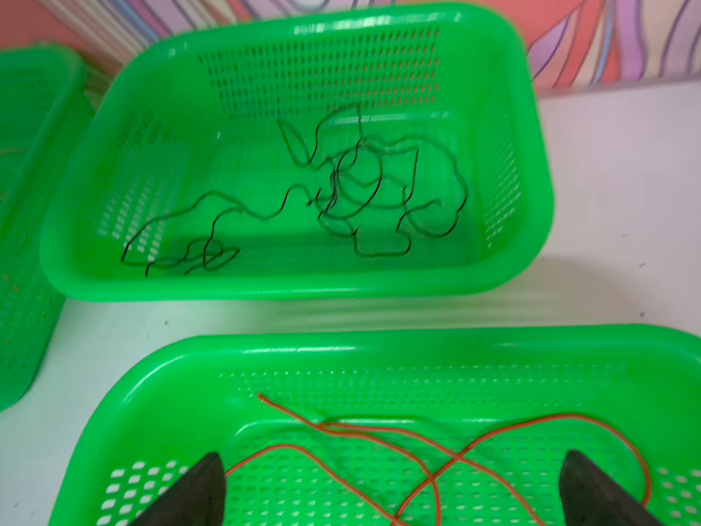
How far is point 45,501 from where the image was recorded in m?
0.307

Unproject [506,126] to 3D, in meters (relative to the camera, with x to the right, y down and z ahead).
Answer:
(0.121, -0.099, 0.264)

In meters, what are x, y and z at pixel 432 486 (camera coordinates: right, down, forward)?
(0.056, 0.142, 0.233)

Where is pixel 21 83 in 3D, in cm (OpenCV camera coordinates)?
(-36.1, -18.7, 43.8)

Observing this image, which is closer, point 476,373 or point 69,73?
point 476,373

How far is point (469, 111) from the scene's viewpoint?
0.353 metres

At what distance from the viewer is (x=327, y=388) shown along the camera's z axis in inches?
9.56

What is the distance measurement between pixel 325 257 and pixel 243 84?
202mm

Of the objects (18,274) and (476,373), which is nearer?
(476,373)

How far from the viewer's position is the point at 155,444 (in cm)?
24.0

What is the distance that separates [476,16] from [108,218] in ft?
1.175

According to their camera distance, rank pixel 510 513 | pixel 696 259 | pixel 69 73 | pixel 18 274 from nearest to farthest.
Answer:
1. pixel 510 513
2. pixel 696 259
3. pixel 18 274
4. pixel 69 73

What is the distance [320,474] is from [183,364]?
0.404 ft

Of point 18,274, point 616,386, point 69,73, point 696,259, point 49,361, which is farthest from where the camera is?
point 69,73

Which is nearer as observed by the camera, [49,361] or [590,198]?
[590,198]

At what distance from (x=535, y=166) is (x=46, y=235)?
13.99 inches

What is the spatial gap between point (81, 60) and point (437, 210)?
0.424 m

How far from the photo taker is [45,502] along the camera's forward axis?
30.7 centimetres

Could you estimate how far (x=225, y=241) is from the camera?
375 mm

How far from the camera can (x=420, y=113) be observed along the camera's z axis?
0.383 metres

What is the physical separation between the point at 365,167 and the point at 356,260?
102 millimetres

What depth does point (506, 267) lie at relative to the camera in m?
0.202

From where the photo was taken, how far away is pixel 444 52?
1.097 ft
